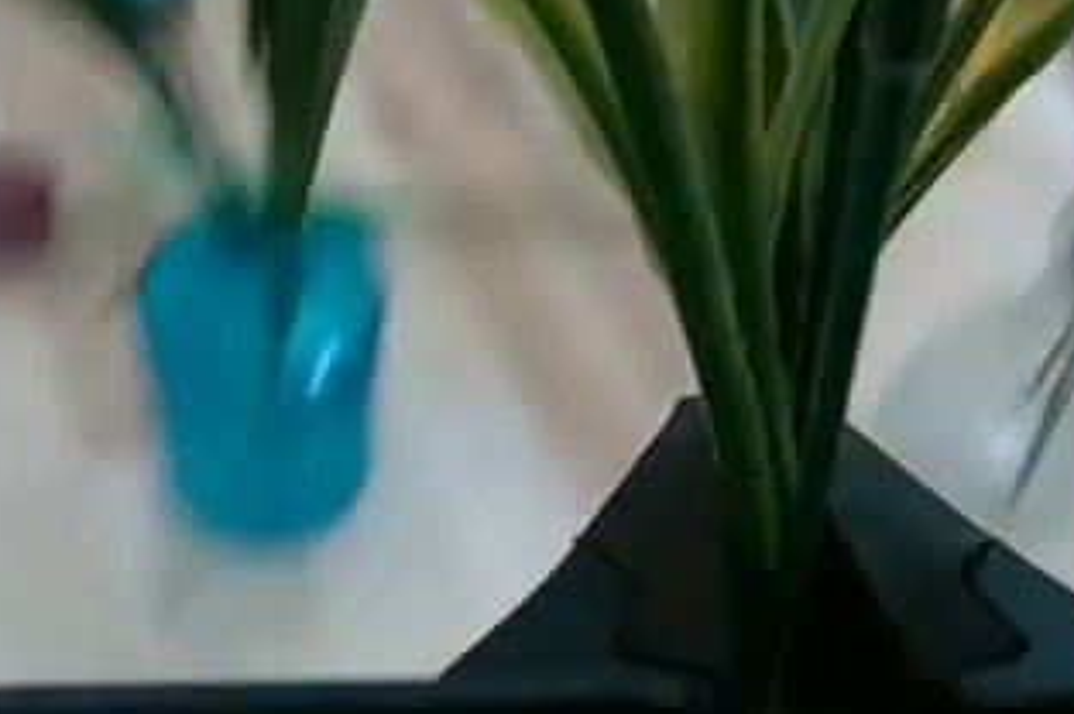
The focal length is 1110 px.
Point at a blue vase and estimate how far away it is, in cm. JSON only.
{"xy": [262, 303], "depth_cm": 27.6}
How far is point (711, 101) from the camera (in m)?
0.078
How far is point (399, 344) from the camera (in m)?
0.396
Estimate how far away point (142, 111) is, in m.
0.438
